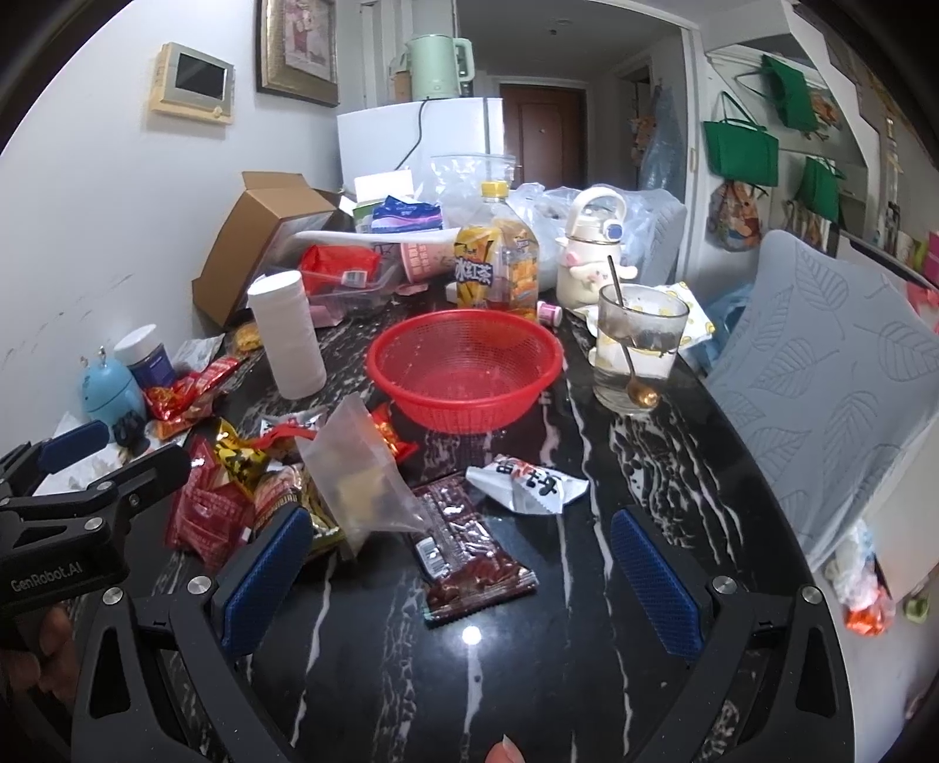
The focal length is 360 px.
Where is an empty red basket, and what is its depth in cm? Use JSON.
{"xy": [464, 367], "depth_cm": 40.2}
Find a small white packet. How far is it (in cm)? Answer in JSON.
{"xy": [529, 482], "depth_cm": 23.6}
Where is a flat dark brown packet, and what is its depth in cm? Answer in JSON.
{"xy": [470, 555], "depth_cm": 19.6}
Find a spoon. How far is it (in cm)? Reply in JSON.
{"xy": [642, 394], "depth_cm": 30.9}
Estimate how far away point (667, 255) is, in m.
0.53
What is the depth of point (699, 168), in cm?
126.4
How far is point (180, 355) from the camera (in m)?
0.42
